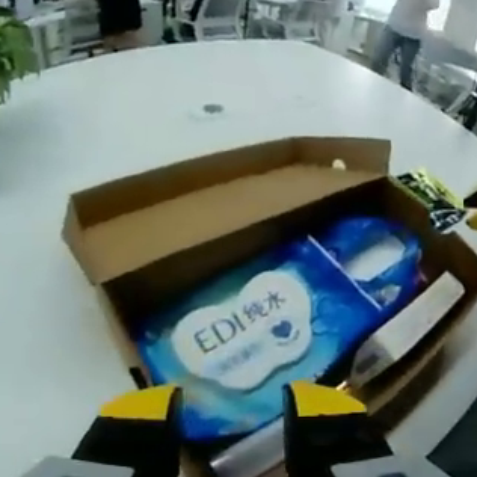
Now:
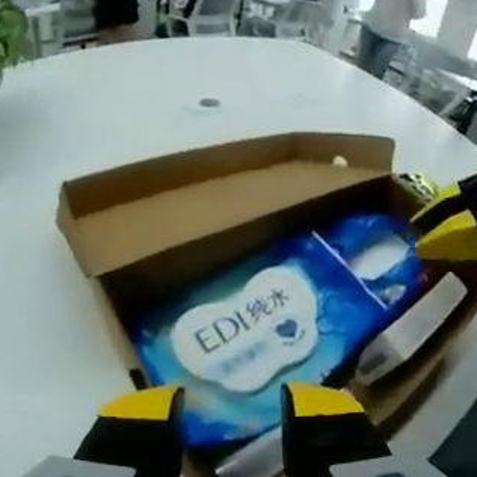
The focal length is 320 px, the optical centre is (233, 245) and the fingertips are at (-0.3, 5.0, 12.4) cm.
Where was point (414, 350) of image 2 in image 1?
[407, 350]
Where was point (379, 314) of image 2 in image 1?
[373, 315]
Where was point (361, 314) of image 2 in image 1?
[355, 315]
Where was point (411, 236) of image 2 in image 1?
[409, 235]
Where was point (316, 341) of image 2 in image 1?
[310, 342]
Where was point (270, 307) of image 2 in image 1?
[266, 309]
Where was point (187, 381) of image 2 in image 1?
[186, 380]
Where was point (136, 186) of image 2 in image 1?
[139, 196]
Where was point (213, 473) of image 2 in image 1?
[209, 466]
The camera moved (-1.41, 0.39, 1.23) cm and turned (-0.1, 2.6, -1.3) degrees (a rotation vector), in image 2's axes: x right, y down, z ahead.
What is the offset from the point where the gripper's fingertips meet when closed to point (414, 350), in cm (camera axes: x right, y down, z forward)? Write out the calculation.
Same point in image 1: (407, 350)
Lens distortion: too large to triangulate
Depth by eye: about 19.0 cm
Right of the camera: about 12.7 cm
Down from the camera: about 7.4 cm
From the fingertips = (right, down, depth) - fingertips = (12.7, 7.4, 19.0) - (-0.3, 5.0, 12.4) = (13.0, 2.4, 6.6) cm
Between the fingers? no
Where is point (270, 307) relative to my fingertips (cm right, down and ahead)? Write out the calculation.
Same point in image 1: (266, 309)
Lens distortion: small
With the camera's turn undone = (266, 309) rotated by (0.1, -2.6, 1.3) degrees = (250, 309)
Parallax in x = 250 - 270 = -20 px
Pixels from centre = 250 - 233 = 17 px
Depth = (focal length * move right - pixels from centre * move ahead) / parallax = (320 * (-1.41) - 17 * 1.23) / (-20) = (-451.2 - 20.91) / (-20) = -472.11 / (-20) = 23.6 cm
Right of the camera = (x - centre x) * depth / focal length = (270 - 233) * 23.6 / 320 = 2.7 cm
Down from the camera = (y - centre y) * depth / focal length = (307 - 245) * 23.6 / 320 = 4.6 cm
From the fingertips = (right, down, depth) - fingertips = (2.7, 4.6, 23.6) - (-0.3, 5.0, 12.4) = (3.0, -0.4, 11.2) cm
Between the fingers? no
